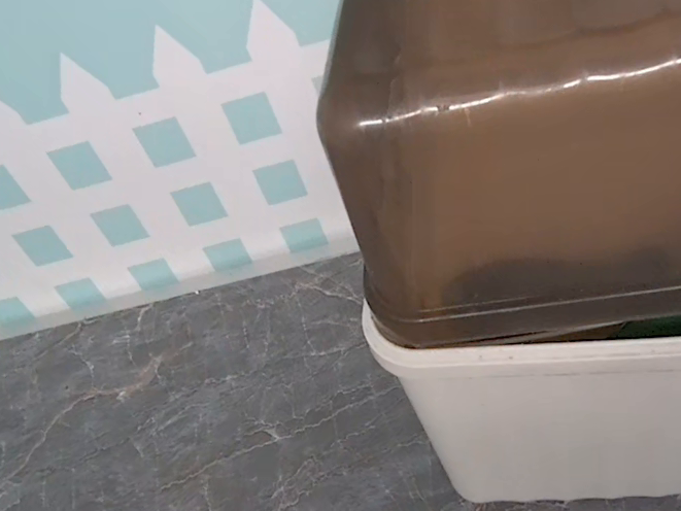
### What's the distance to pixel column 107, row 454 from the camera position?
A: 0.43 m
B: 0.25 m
A

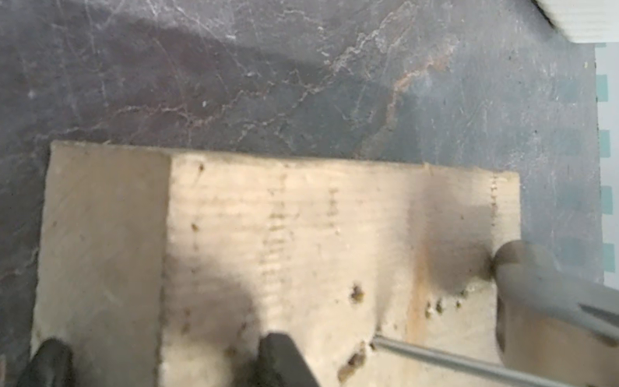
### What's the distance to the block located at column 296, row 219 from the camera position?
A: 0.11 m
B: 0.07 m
A

